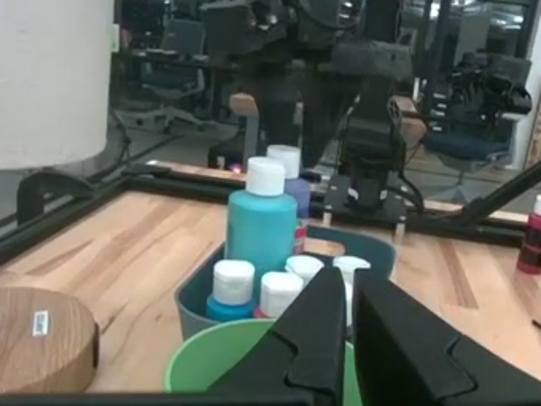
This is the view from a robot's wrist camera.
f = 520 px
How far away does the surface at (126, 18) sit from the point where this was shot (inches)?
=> 168.8 in.
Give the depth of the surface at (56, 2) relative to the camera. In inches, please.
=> 10.7 in.
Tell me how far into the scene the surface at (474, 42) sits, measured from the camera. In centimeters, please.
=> 354.5 cm.
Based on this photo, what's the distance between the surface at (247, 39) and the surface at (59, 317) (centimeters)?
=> 25.3 cm.
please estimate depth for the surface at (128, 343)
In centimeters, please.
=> 43.7 cm.
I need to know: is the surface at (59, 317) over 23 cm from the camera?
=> Yes.
